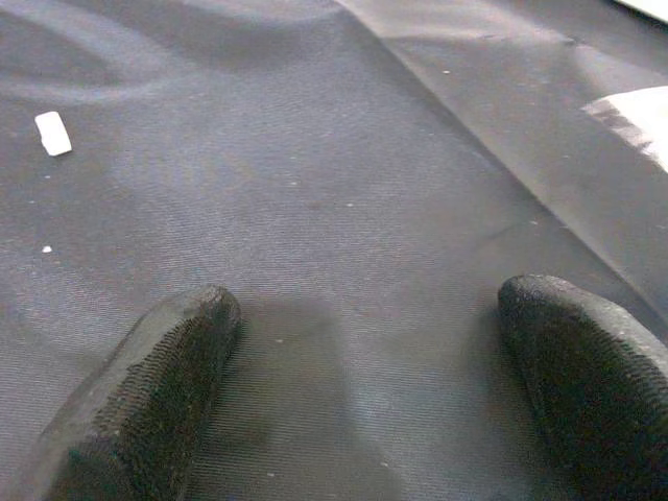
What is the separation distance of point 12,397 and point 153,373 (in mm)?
58

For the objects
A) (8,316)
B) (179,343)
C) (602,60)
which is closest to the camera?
(179,343)

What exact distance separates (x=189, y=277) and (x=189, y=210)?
23mm

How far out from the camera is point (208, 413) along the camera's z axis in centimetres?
8.2

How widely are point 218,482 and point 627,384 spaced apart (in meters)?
0.074

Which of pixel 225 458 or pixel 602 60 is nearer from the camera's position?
pixel 225 458

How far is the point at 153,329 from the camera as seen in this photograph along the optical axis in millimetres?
72

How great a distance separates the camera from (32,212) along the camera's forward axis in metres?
0.129

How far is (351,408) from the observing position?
9.3 cm

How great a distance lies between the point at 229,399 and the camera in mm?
95

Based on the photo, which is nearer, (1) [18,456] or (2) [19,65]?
(1) [18,456]

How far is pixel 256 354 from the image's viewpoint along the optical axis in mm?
102

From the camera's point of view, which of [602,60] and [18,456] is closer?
[18,456]

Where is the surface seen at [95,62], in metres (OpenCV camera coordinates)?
(-0.100, -0.077, 0.175)

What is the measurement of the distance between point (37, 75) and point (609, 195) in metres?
0.216

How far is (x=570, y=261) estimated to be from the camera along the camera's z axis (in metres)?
0.115

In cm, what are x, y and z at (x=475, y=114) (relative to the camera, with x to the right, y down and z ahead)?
(4.9, -4.7, 15.0)

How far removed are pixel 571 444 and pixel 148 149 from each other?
14.2 centimetres

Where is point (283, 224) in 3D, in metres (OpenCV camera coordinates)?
(-0.016, -0.007, 0.124)

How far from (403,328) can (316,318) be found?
0.022 m

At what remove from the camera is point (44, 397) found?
9.6cm

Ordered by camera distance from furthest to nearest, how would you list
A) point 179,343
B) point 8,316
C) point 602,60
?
point 602,60 > point 8,316 > point 179,343

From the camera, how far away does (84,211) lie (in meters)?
0.128
